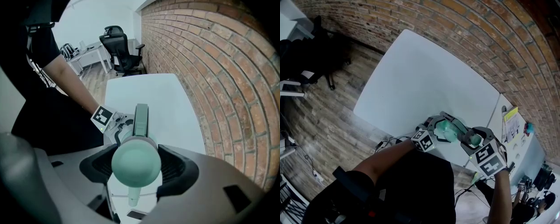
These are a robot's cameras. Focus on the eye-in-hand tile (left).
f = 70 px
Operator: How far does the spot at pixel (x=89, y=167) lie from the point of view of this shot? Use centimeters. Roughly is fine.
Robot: 4 centimeters or so.
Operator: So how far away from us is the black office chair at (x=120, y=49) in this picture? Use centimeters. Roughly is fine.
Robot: Approximately 79 centimeters.
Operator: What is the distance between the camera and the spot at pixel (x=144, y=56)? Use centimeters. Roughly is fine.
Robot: Looks like 141 centimeters.
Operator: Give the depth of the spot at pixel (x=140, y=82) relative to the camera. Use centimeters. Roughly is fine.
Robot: Somewhere near 49 centimeters.
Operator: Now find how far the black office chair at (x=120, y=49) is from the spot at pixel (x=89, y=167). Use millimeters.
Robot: About 1267 millimeters, straight-line.
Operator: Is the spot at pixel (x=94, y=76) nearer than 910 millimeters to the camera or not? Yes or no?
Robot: no
